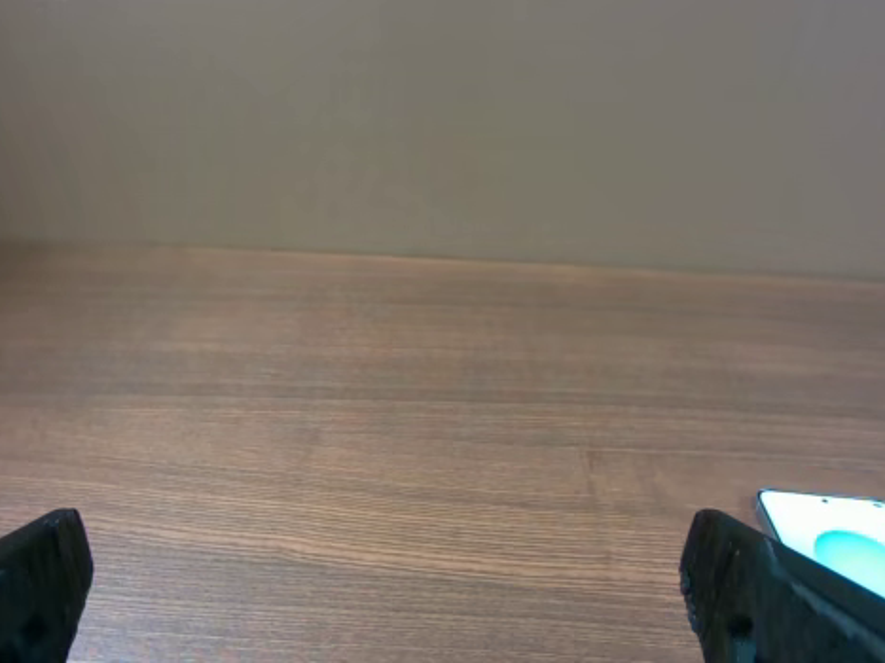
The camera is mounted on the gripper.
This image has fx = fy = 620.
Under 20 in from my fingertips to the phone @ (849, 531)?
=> Yes
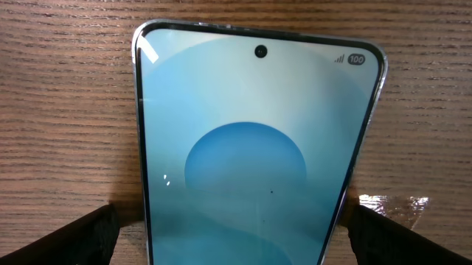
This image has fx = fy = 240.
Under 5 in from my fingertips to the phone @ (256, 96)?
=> Yes
